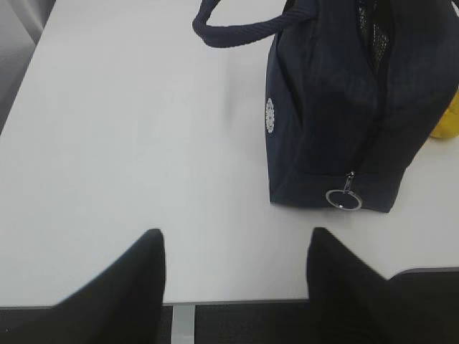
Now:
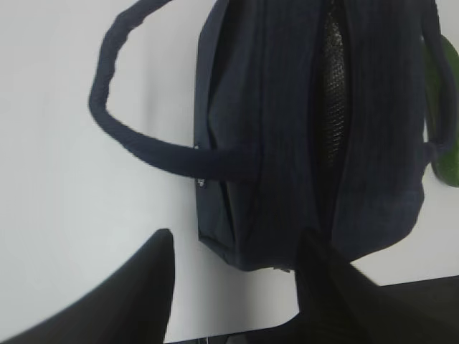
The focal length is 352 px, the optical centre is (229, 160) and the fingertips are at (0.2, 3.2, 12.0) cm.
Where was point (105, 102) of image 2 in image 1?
[205, 21]
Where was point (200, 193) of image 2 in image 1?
[269, 146]
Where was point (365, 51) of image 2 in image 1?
out of view
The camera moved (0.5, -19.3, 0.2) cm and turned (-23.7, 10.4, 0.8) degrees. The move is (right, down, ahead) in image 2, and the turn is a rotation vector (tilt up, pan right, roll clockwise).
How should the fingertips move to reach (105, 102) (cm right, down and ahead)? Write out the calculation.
Same point in image 1: (205, 21)
Lens distortion: small
Corrected for the turn = (205, 21) rotated by (23.7, -10.4, -0.8) degrees = (115, -205)
Parallax in y = -205 - 102 = -307 px
Pixels from centre = -205 - 160 = -365 px
Depth = (focal length * move down - pixels from centre * move ahead) / parallax = (352 * (-19.3) - (-365) * 0.2) / (-307) = (-6793.6 - (-73)) / (-307) = -6720.6 / (-307) = 21.9 cm
Right of the camera = (x - centre x) * depth / focal length = (105 - 229) * 21.9 / 352 = -7.7 cm
Down from the camera = (y - centre y) * depth / focal length = (102 - 160) * 21.9 / 352 = -3.6 cm
Offset = (right, down, depth) - fingertips = (-7.7, -3.6, 21.9) - (0.2, 3.2, 12.0) = (-7.9, -6.8, 9.9) cm
Between the fingers? no
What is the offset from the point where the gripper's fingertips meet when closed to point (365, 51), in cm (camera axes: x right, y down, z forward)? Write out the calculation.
Same point in image 1: out of view, so can't triangulate
Estimated depth ≈ 18.7 cm
Right of the camera ≈ 7.1 cm
Down from the camera ≈ -5.7 cm
Offset = (right, down, depth) - fingertips = (7.1, -5.7, 18.7) - (0.2, 3.2, 12.0) = (6.9, -8.9, 6.7) cm
Between the fingers? no
